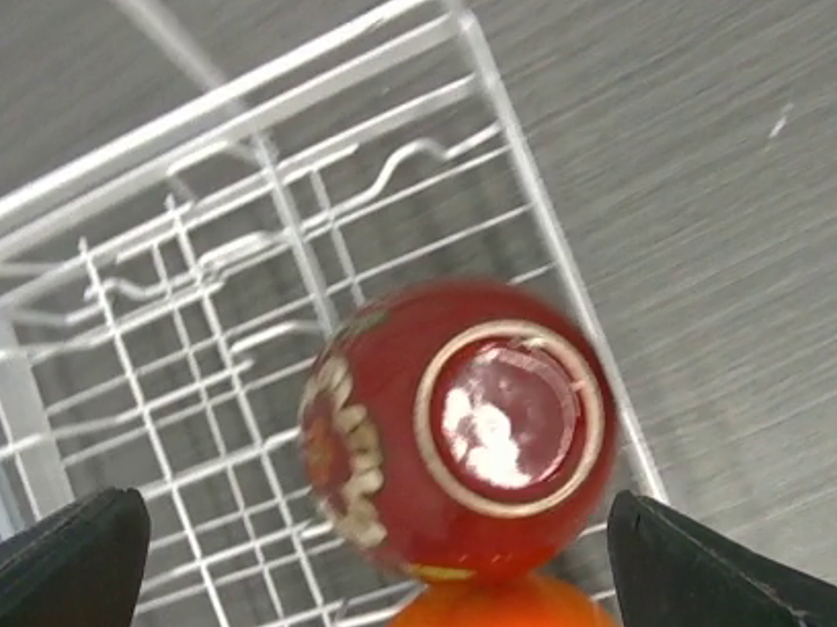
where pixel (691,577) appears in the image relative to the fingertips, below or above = below
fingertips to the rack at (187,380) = 25.1 centimeters
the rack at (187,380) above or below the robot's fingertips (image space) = above
